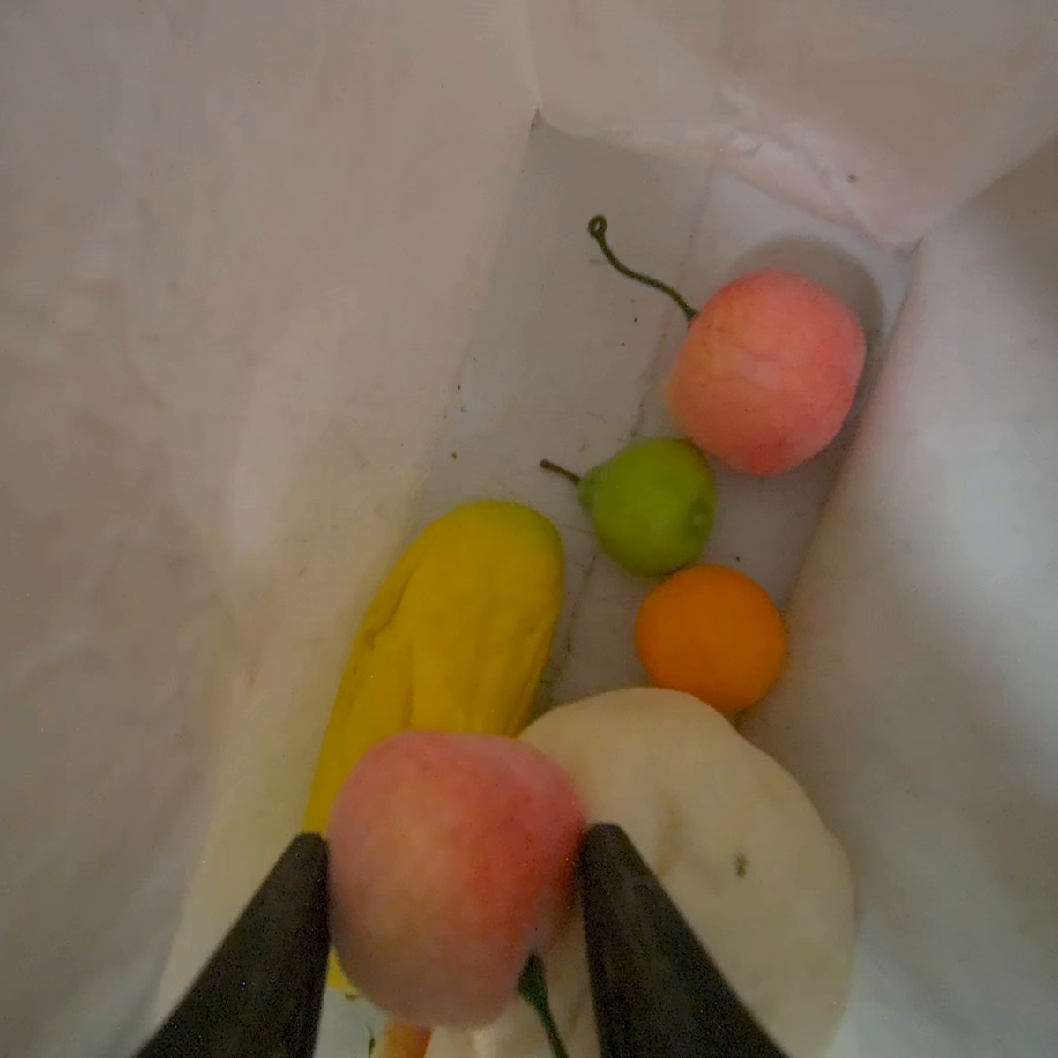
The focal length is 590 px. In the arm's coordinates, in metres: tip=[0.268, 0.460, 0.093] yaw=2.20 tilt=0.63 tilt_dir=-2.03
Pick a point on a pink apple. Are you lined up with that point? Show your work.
Pink apple: at (453, 906)
Where the gripper would land if it went straight down: (454, 861)
Offset right in the image: about 0.005 m
Offset up in the image: about 0.002 m
Image right, in the arm's axes = (cos(yaw), sin(yaw)) = (cos(2.20), sin(2.20)) = (-0.589, 0.808)
Image up, in the arm's axes = (-sin(yaw), cos(yaw)) = (-0.808, -0.589)
Move = offset right * image right + offset up * image up = 0.005 * (-0.589, 0.808) + 0.002 * (-0.808, -0.589) = (-0.005, 0.003) m
New position = tip + move = (0.268, 0.460) + (-0.005, 0.003) = (0.263, 0.463) m
Distance to move = sqrt((-0.005)^2 + 0.003^2) = 0.006 m
Lined up (within 0.02 m)? 0.006 < 0.02, so yes
